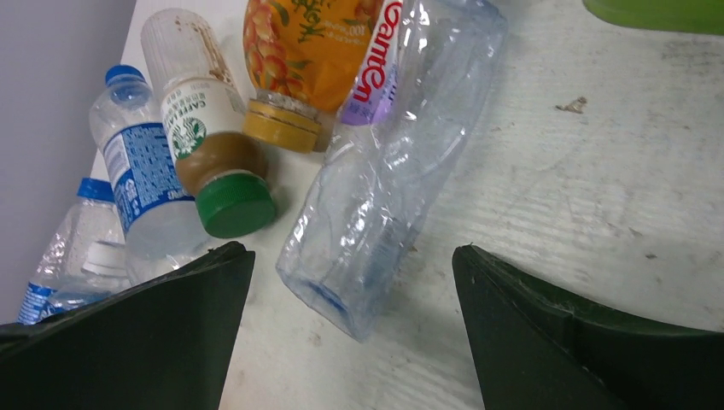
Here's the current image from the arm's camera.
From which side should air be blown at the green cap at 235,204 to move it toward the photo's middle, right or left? left
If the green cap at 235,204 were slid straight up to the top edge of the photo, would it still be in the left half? yes
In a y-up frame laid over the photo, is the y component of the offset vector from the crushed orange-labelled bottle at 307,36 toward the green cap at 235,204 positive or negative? negative
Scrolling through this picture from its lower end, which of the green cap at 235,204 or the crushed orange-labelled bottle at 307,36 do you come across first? the green cap
